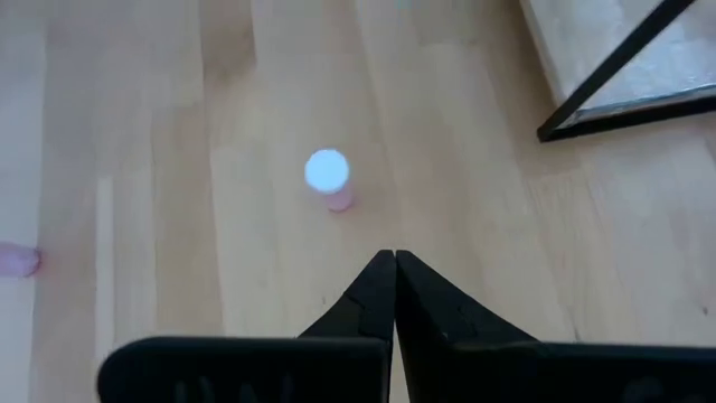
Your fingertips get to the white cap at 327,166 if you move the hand 31 mm left, 3 mm up and 116 mm forward.
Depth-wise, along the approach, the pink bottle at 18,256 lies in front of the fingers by 134 mm.
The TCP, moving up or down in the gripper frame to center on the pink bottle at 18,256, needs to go 68 mm down.
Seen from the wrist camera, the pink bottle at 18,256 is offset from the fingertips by 259 mm left.
